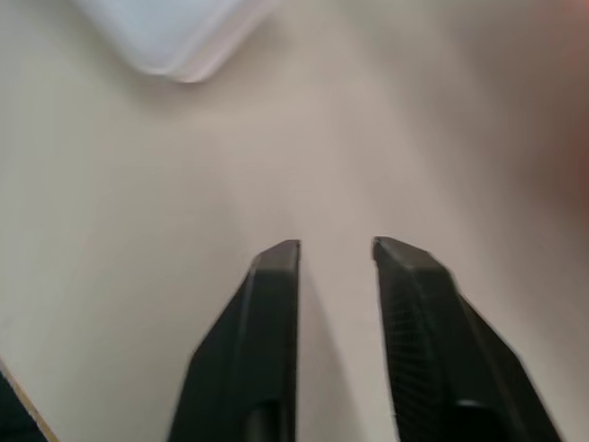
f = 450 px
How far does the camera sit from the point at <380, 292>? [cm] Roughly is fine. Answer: Approximately 9 cm.
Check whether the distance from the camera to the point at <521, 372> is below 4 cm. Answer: no
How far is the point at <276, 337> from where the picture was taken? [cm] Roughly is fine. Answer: About 6 cm from the camera.
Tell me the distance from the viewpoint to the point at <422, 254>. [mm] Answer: The point at <422, 254> sits about 84 mm away.
